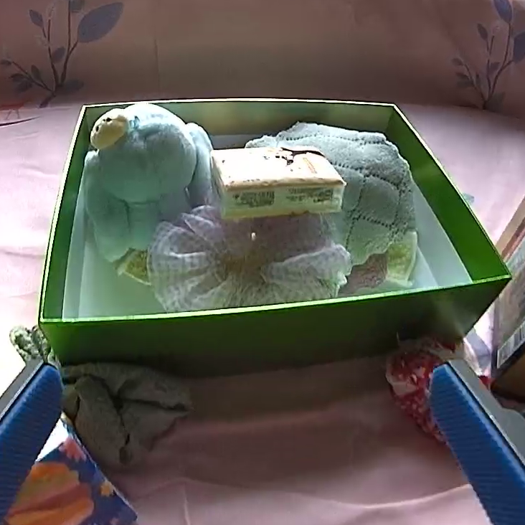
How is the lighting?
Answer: Dim in front, brighter from behind.
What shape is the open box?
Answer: The open box is rectangular.
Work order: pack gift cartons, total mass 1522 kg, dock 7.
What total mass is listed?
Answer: The listed total mass is 1522 kg.
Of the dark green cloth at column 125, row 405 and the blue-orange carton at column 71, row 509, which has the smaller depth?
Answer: Looks like the blue-orange carton.
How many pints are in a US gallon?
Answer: There are 8 US pints in a US gallon.
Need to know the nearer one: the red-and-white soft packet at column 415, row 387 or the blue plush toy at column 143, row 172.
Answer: The red-and-white soft packet, I think.
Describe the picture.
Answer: Two blue gripper fingers point toward an open green box on pink fabric, holding a light blue plush toy, a mesh puff, a small packet and a pale green cloth.
